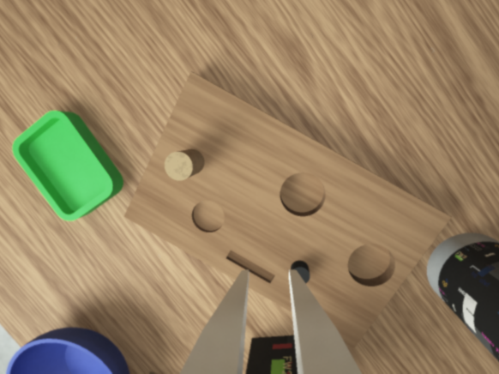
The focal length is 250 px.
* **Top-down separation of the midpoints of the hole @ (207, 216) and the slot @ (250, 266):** 2.0 inches
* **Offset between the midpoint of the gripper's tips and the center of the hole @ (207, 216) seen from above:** 2.0 inches
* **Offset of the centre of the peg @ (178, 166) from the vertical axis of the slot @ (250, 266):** 3.6 inches
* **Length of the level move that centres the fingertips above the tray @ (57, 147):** 6.7 inches
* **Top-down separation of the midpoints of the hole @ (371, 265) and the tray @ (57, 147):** 9.7 inches
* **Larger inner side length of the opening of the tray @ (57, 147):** 2.6 inches
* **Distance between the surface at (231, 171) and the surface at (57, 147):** 5.7 inches
